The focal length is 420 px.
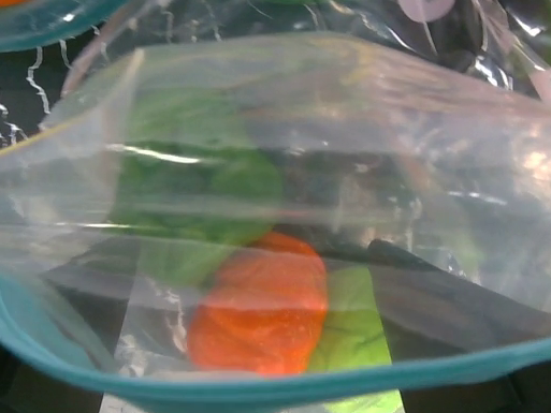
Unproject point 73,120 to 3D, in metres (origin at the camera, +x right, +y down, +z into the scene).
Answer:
(-0.108, -0.046, 0.217)

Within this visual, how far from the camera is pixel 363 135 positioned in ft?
0.628

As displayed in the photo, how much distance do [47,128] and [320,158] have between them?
150 millimetres

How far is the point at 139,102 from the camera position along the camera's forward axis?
20.7cm

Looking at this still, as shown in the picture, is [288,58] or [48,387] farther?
[288,58]

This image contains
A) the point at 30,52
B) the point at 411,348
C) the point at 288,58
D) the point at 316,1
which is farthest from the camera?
the point at 30,52

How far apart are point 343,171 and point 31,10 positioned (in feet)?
0.464

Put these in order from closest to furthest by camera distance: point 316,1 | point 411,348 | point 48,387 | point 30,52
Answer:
point 48,387 → point 411,348 → point 316,1 → point 30,52

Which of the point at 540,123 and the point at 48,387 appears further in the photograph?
the point at 540,123

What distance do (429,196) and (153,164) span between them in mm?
133

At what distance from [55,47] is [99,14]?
100mm

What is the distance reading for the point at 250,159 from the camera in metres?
0.201

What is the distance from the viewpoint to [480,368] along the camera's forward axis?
0.259 feet

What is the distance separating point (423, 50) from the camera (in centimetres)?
16.4

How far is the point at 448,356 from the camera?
0.092 m

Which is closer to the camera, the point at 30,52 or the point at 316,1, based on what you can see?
the point at 316,1

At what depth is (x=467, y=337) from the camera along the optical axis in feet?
0.275

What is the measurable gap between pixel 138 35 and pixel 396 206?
0.518 feet

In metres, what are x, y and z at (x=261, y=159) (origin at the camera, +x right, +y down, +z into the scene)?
(-0.007, -0.023, 0.201)

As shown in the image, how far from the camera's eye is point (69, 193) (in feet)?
0.717

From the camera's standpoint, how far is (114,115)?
211 mm

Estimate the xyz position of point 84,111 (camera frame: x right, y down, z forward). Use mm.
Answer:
(-101, -51, 216)
